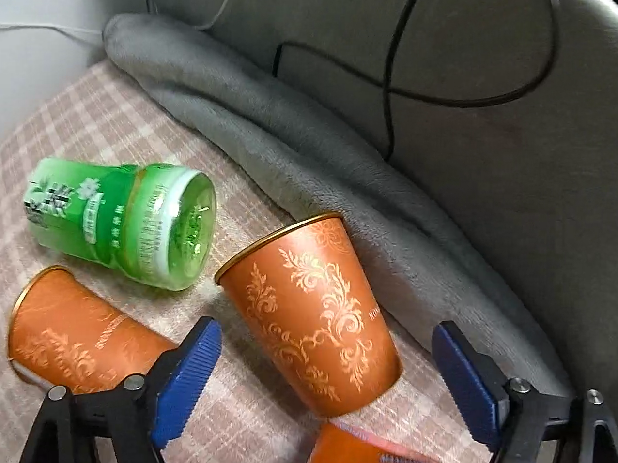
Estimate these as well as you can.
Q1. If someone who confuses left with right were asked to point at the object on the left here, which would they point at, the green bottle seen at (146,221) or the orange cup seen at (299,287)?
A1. the orange cup

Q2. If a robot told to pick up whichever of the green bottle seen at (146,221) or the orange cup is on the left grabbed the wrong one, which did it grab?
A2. the orange cup

